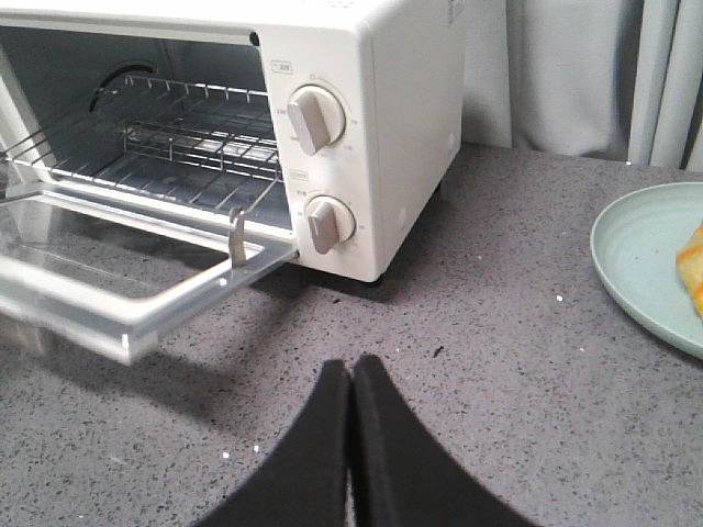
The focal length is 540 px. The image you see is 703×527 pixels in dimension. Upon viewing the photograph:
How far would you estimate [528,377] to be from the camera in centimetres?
34.4

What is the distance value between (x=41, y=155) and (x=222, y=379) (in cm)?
28.3

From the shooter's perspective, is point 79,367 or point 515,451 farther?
point 79,367

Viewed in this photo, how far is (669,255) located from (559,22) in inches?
9.59

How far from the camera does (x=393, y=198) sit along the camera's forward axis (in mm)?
373

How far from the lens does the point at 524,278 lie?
1.366 feet

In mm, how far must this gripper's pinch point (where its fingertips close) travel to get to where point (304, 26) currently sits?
228

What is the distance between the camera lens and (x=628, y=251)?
0.42m

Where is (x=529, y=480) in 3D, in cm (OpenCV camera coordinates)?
(9.4, 12.3, 29.3)

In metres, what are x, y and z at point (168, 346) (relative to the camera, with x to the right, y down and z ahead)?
(-0.135, 0.068, 0.389)

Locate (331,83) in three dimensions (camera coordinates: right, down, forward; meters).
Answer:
(-0.014, -0.093, 0.300)

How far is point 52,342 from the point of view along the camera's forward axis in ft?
1.32

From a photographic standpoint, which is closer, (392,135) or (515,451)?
(515,451)

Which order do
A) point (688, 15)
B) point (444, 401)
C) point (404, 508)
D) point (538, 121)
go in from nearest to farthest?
1. point (404, 508)
2. point (444, 401)
3. point (688, 15)
4. point (538, 121)

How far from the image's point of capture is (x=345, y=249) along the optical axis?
37.4 centimetres

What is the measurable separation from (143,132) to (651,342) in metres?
0.51

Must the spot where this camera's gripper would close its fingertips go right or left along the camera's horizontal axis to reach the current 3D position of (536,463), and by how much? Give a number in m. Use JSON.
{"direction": "right", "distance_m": 0.099}

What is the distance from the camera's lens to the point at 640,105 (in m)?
0.51

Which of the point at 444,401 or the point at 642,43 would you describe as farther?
the point at 642,43

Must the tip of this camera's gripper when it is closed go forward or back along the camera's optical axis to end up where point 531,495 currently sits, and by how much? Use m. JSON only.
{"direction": "forward", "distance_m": 0.169}

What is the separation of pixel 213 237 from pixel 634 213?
33.9 cm

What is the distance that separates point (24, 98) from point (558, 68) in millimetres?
490

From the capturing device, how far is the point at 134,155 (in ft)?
1.89

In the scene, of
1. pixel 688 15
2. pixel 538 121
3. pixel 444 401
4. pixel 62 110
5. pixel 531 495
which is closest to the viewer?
pixel 531 495

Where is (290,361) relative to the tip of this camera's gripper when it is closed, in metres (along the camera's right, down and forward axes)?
(-0.046, 0.043, 0.252)

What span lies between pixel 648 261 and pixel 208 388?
336mm

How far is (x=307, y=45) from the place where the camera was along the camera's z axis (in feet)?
0.96
